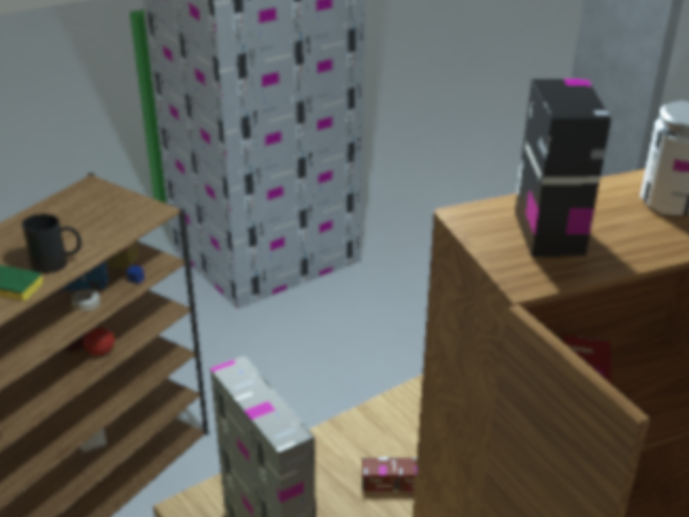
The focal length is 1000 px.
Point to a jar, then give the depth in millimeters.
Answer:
(681, 158), 1122 millimeters

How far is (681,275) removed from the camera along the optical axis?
4.562ft

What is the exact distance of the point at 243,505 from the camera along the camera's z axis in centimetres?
146.8

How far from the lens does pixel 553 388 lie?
0.979 meters

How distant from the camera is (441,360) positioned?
1239 mm

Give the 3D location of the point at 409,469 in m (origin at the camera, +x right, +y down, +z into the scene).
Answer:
(0.105, 0.339, 1.587)

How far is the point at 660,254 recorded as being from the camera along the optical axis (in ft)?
3.615

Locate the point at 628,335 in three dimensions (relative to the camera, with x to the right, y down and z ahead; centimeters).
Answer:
(41.9, 11.2, 143.0)

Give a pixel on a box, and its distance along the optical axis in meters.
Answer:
[266, 473], 1.331 meters

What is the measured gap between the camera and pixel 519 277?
1060mm

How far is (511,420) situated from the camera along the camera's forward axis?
106.8cm

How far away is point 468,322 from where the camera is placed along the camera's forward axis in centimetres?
113.7
